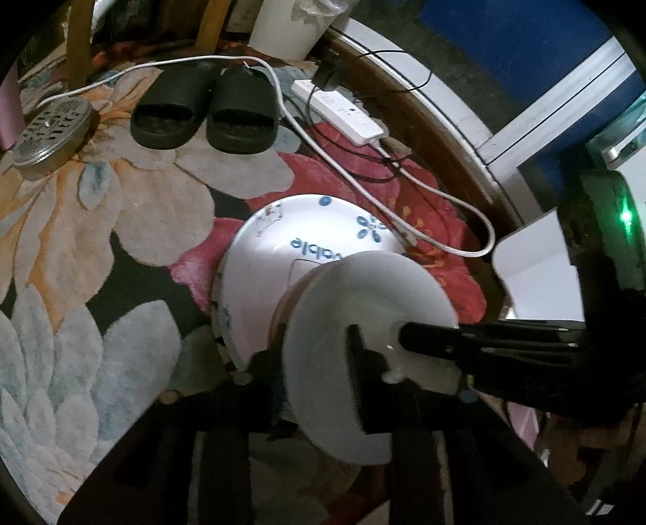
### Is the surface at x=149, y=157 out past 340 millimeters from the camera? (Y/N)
N

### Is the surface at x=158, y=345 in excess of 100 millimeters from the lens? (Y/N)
Y

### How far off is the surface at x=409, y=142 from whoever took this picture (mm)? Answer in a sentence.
It's 495 millimeters away.

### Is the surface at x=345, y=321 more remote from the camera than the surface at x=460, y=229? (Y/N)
N

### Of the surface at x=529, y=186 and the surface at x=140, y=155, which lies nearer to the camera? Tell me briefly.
Going with the surface at x=140, y=155.

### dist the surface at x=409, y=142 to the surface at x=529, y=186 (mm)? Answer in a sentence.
My estimate is 294 millimeters.

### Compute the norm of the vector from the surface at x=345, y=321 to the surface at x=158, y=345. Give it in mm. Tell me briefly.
Just about 152 millimeters.

